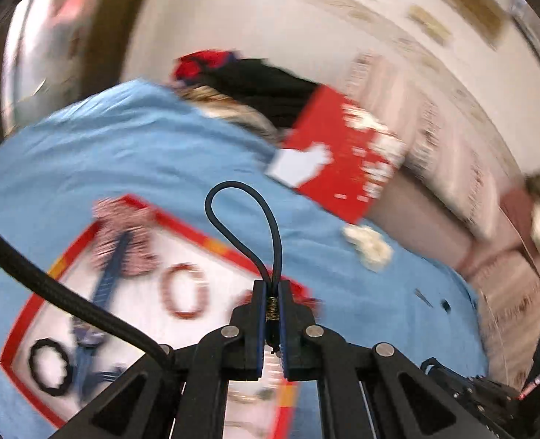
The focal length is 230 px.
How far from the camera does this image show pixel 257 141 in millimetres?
517

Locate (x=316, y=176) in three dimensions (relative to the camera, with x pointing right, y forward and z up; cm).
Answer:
(9.9, 47.1, 9.1)

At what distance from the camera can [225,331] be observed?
77mm

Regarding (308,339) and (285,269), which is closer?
(308,339)

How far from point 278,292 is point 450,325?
2.055 ft

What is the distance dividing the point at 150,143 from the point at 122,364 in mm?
372

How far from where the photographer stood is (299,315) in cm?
9.1

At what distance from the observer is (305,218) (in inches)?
17.00

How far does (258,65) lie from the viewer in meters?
0.591

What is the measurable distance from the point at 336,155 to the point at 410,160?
21.6cm

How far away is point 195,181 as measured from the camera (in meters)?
0.355

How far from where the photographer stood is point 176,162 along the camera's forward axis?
1.203 ft

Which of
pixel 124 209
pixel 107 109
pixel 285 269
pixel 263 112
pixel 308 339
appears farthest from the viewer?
pixel 263 112

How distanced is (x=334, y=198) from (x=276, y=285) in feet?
1.323

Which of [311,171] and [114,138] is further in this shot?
[311,171]

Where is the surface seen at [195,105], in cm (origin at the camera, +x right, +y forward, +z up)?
(-18.9, 49.8, 28.8)

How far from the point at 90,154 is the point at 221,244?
28.2 cm

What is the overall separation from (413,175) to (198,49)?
887 mm

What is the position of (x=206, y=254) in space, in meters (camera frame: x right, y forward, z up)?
(-0.078, 0.269, -0.042)

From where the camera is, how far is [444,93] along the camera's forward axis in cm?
52.1

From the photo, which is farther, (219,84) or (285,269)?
(219,84)

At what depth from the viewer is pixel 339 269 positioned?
1.220ft

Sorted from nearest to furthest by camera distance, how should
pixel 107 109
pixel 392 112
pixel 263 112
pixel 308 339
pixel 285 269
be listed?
pixel 308 339, pixel 285 269, pixel 107 109, pixel 392 112, pixel 263 112
